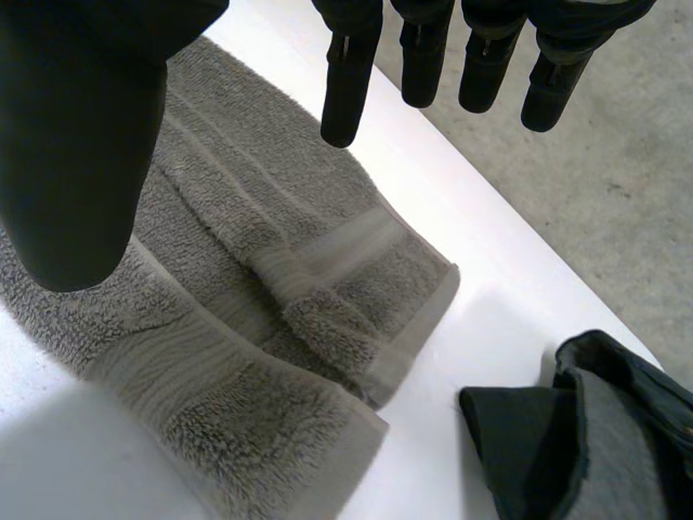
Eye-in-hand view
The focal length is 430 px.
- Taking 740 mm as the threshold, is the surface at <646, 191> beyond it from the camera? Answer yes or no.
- no
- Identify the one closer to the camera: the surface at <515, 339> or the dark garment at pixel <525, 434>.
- the dark garment at pixel <525, 434>
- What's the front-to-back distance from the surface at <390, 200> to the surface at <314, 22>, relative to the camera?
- about 119 mm
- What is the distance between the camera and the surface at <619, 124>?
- about 497 mm
